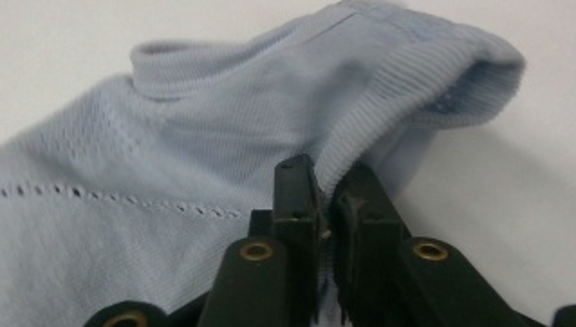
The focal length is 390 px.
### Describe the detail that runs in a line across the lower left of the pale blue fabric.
It is a row of small decorative holes.

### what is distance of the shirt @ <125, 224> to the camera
13.6 cm

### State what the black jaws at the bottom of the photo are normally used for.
Gripping and holding objects

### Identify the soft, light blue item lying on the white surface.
It is a knitted piece of clothing that looks like a shirt.

